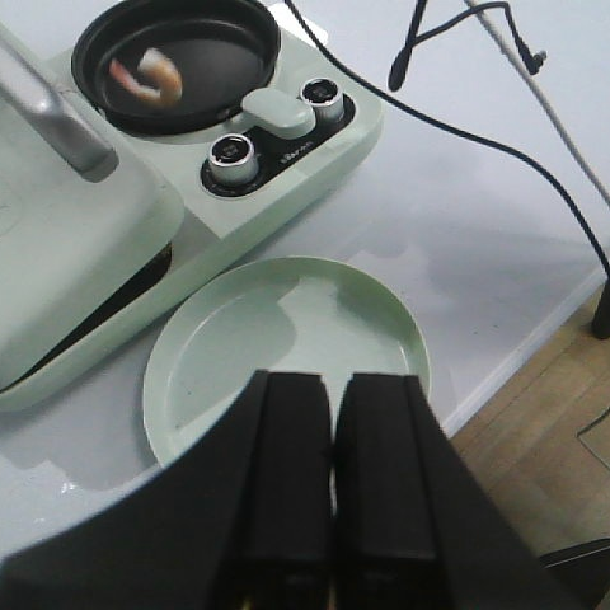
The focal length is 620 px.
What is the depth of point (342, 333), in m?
0.43
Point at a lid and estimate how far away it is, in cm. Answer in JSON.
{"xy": [45, 223], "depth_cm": 35.5}
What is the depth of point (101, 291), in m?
0.36
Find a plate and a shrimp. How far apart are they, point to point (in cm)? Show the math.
Plate: pixel (295, 314), depth ≈ 43.8 cm
Shrimp: pixel (156, 66), depth ≈ 51.5 cm
Gap across the image ≈ 23.2 cm
Depth gap = 51.5 - 43.8 = 7.7 cm
Total distance = √(gap across the image² + depth gap²) = √(23.2² + 7.7²) = 24.4 cm
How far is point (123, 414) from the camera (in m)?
0.41
